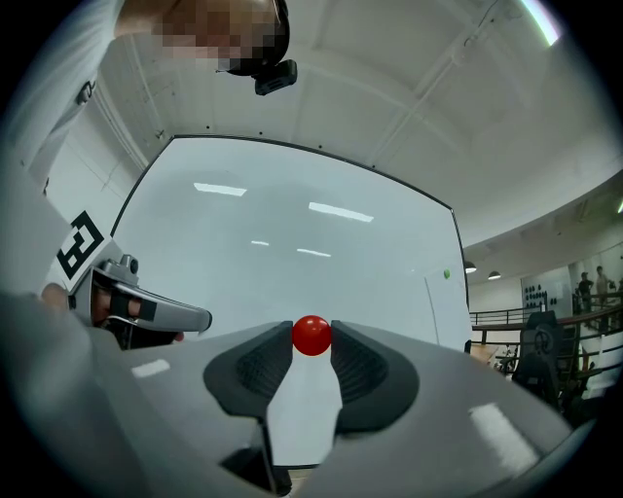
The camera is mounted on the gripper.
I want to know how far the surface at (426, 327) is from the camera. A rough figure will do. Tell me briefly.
From the viewpoint of this photo, the surface at (426, 327) is 31 cm away.

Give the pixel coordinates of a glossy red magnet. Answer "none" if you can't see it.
(311, 335)

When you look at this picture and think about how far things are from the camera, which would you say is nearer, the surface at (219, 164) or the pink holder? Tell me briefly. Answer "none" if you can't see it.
none

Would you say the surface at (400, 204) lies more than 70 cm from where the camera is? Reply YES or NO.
NO.

